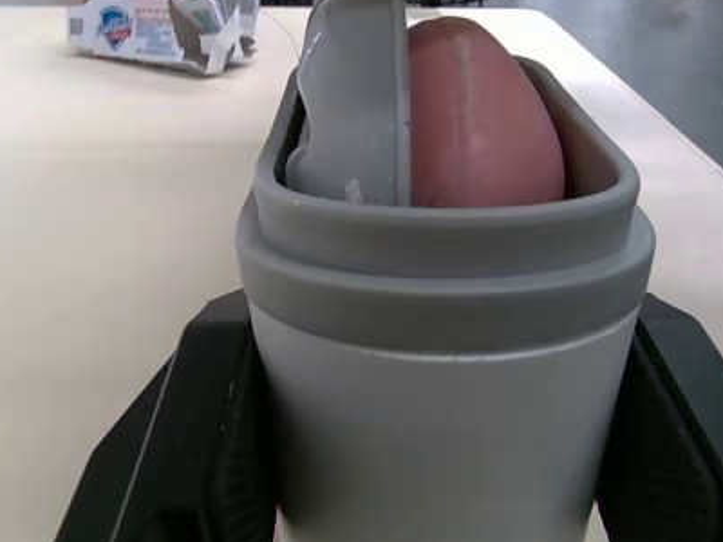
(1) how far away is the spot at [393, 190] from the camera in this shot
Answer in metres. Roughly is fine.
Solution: approximately 0.07 m
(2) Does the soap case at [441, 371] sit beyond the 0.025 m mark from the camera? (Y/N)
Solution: Y
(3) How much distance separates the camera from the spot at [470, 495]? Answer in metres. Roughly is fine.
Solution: approximately 0.07 m
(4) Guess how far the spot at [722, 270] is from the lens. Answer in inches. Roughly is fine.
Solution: approximately 8 in
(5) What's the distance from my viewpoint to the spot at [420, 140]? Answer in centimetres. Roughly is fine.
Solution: approximately 7 cm
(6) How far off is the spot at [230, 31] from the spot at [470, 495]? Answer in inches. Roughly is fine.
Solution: approximately 15 in
